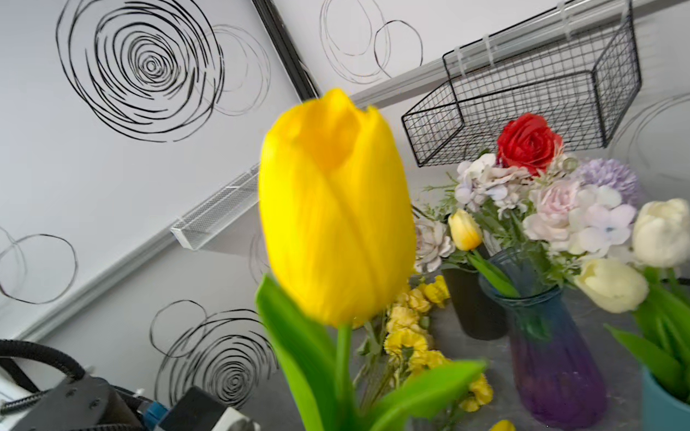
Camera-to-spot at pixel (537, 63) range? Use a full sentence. The z-distance from the camera to the spot at pixel (537, 63) is 571 mm.
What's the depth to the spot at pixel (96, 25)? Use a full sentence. The z-distance from the camera to the spot at pixel (96, 25) is 702 mm.
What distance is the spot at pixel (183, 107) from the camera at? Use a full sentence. The spot at pixel (183, 107) is at a depth of 801 mm.
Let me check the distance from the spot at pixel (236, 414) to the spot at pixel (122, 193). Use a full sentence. The spot at pixel (236, 414) and the spot at pixel (122, 193) are 686 mm apart.
